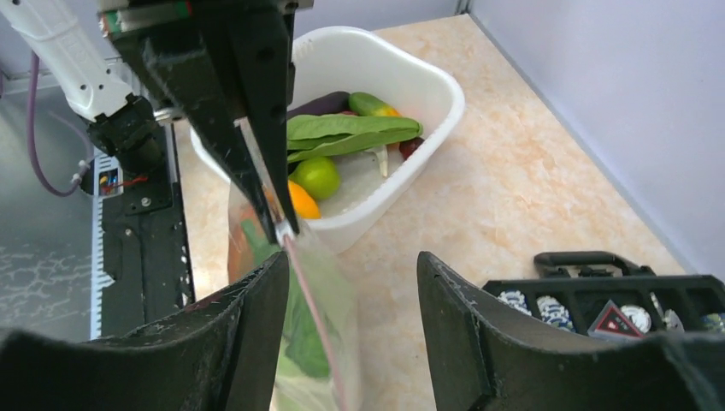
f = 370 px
The white tub at x=432, y=84 sits 57.1 centimetres from the camera.
Of the spot at pixel x=103, y=294 and the spot at pixel x=250, y=343, the one in front from the camera's view is the spot at pixel x=250, y=343.
Looking at the spot at pixel x=580, y=282 and the spot at pixel x=239, y=283, the one further back is the spot at pixel x=580, y=282.
The camera is separated from the spot at pixel x=387, y=190 by 43.8 centimetres.
The depth of the spot at pixel x=421, y=38 is 84.4 centimetres.
The spot at pixel x=231, y=47 lies at roughly 14.6 centimetres from the camera.
